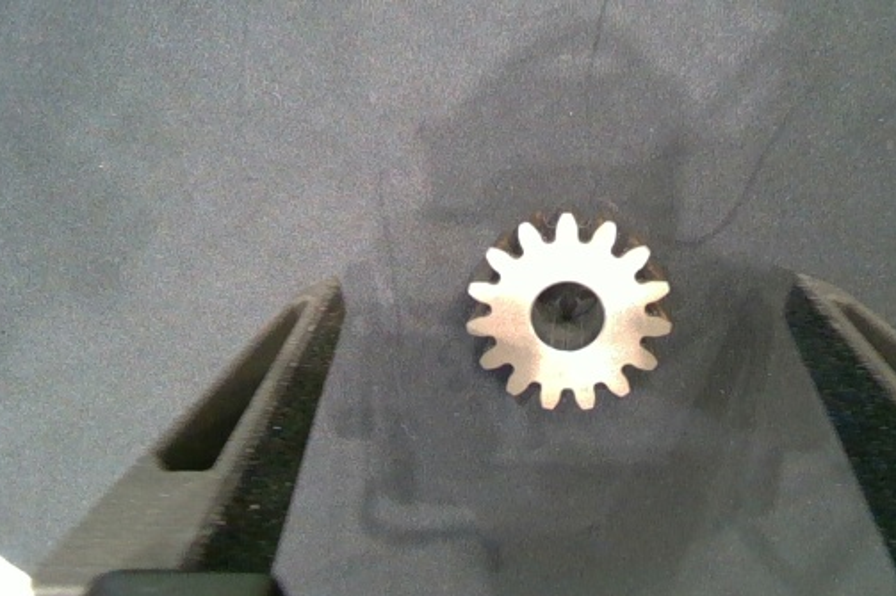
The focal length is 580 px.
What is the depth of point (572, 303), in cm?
13.5
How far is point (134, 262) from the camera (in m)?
0.150
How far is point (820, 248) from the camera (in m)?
0.133
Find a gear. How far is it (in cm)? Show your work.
Position in the image: (569, 269)
Opposite edges: (569, 214), (569, 388)
Apparent size = 388 − 214 = 174 px
Physical size ≈ 3.9 cm
Depth = focal length × physical size / apparent size = 580 × 3.9 / 174 = 13.0 cm
